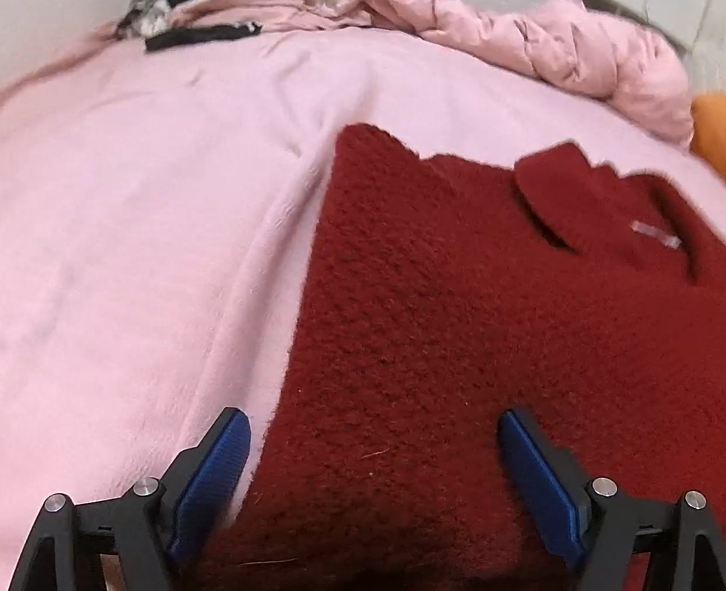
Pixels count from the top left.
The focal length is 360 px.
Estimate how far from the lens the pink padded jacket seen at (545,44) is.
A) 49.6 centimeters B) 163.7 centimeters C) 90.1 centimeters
A)
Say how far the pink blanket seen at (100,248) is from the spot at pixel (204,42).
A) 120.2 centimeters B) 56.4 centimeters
B)
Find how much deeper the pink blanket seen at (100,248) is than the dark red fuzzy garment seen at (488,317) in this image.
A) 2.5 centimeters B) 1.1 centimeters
A)
